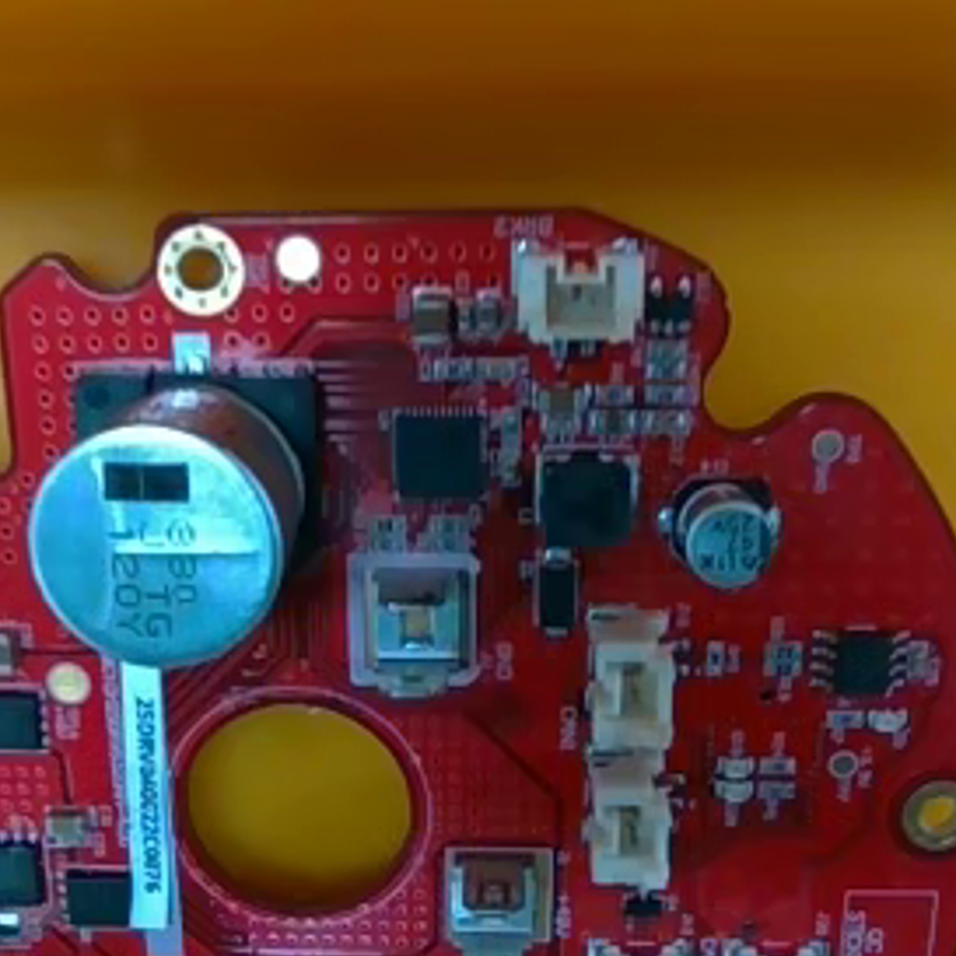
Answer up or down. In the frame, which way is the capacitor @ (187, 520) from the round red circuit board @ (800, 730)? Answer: Up
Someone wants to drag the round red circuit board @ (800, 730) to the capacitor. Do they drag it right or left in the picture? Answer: Left
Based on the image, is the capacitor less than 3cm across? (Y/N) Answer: Y
